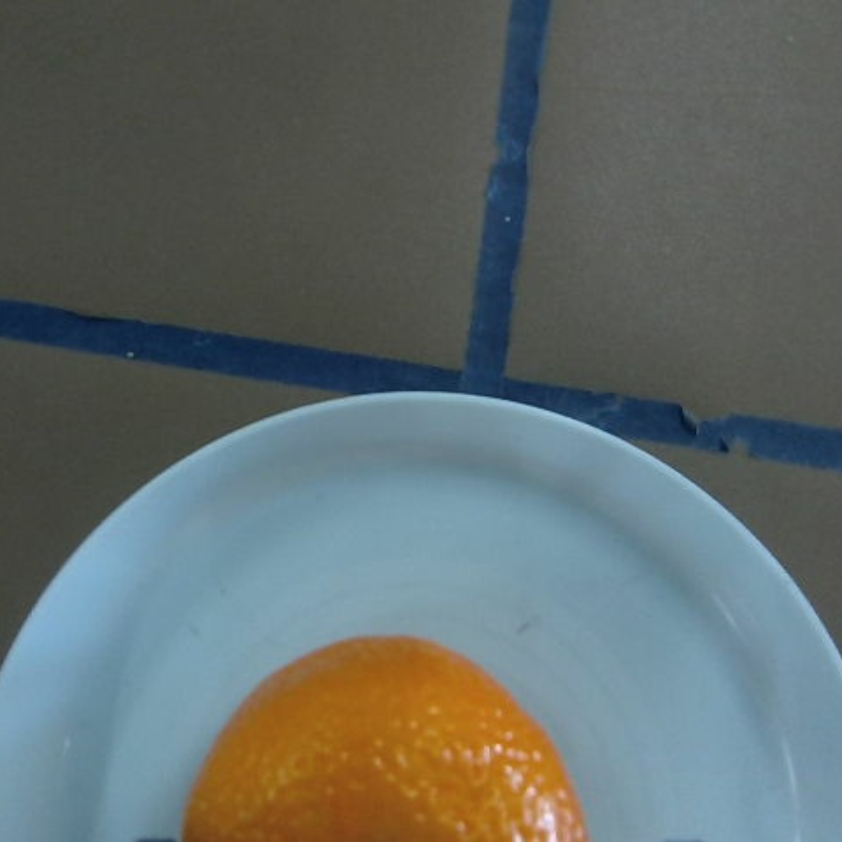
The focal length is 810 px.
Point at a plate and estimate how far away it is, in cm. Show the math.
Position in the image: (485, 509)
Edge pixels: (28, 617), (816, 617)
Size in the image = 816 − 28 = 788 px
Physical size ≈ 16.4 cm
Depth = focal length × physical size ÷ size in the image = 810 × 16.4 ÷ 788 = 16.9 cm
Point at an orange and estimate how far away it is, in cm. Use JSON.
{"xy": [388, 746], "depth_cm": 14.7}
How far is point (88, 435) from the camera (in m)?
0.19
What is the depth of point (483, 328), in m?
0.20
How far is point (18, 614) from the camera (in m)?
0.19
